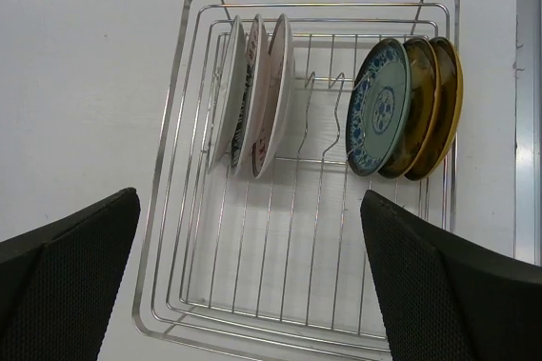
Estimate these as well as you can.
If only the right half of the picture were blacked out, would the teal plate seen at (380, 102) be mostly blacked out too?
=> yes
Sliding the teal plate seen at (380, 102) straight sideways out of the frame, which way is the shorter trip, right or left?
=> right
